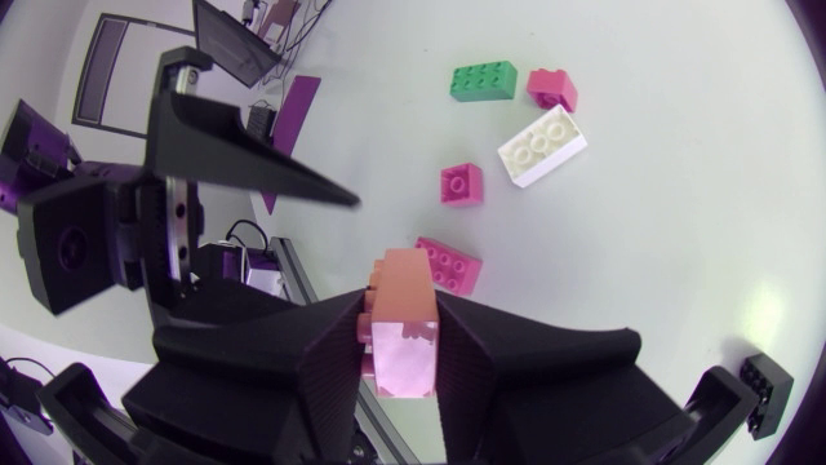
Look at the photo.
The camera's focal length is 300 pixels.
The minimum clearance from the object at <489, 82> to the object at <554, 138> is 4.8 cm.
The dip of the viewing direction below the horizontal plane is 44°.
